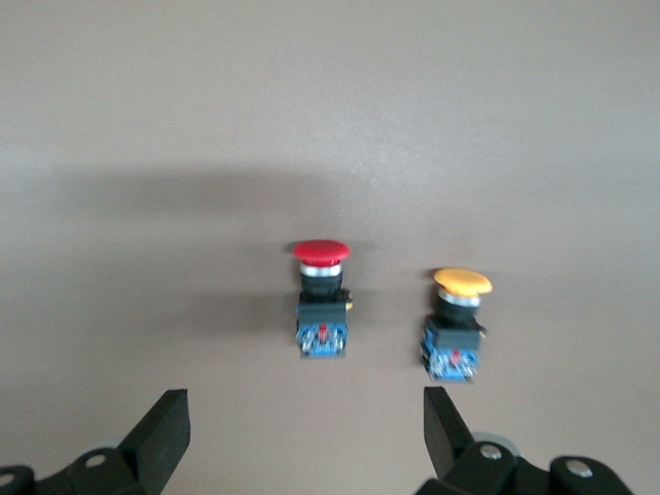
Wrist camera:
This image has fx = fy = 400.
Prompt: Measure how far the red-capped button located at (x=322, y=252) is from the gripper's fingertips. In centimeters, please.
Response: 12.0 centimeters

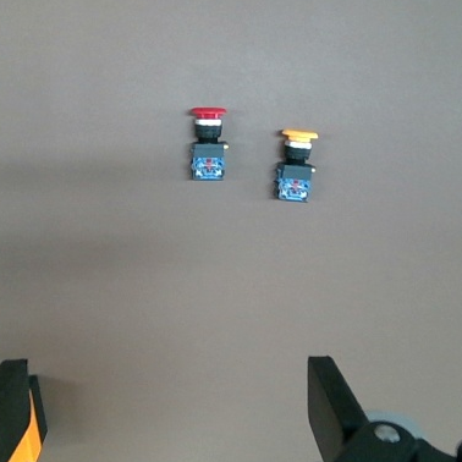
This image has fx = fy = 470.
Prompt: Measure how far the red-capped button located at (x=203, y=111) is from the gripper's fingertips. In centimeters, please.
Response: 37.1 centimeters

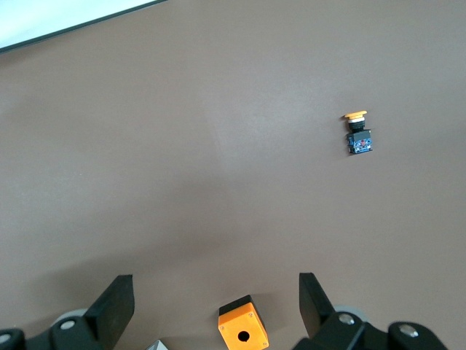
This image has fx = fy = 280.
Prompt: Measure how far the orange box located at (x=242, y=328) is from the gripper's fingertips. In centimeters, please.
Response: 42.3 centimeters

